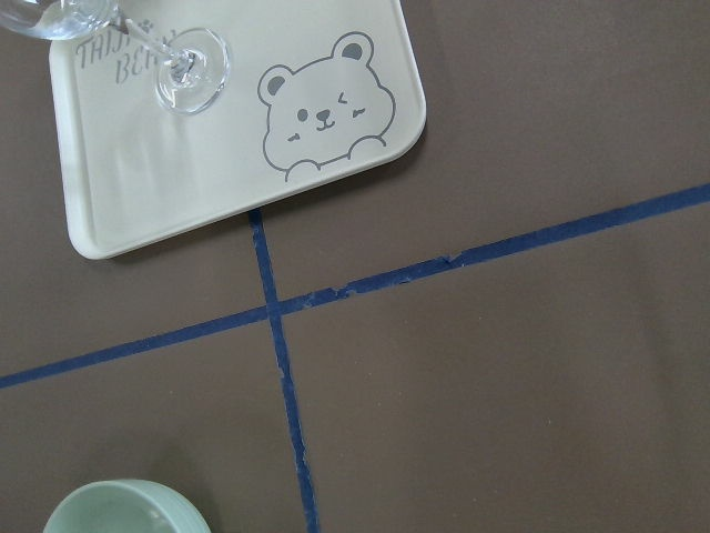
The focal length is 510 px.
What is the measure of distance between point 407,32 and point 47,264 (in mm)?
357

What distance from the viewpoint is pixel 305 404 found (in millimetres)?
351

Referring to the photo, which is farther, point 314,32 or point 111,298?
point 111,298

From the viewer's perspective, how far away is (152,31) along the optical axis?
1.409 ft

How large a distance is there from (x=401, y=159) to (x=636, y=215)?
5.76 inches

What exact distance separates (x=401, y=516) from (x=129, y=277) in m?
0.274

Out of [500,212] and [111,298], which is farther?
[111,298]

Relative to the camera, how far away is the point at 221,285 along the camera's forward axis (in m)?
0.383

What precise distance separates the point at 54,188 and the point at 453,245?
35.6cm

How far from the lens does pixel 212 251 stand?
1.276 ft

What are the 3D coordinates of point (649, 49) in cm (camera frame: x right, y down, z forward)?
(17.1, -12.6, 29.9)

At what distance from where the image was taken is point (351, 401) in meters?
0.341

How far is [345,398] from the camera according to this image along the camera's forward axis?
1.122 feet

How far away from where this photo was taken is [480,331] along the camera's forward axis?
31.6cm

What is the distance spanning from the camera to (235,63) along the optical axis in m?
0.396

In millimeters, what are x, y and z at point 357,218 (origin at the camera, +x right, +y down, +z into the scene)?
(1, -32, 351)

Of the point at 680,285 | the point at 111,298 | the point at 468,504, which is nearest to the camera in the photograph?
the point at 680,285

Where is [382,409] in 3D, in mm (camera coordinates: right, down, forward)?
(17, 94, 333)

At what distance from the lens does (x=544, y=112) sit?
12.43 inches

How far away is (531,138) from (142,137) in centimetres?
30.4

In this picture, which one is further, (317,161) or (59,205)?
(59,205)

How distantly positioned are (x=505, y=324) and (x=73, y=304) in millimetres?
350

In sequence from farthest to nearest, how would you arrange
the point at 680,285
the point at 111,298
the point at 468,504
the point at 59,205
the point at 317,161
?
the point at 59,205 → the point at 111,298 → the point at 317,161 → the point at 468,504 → the point at 680,285
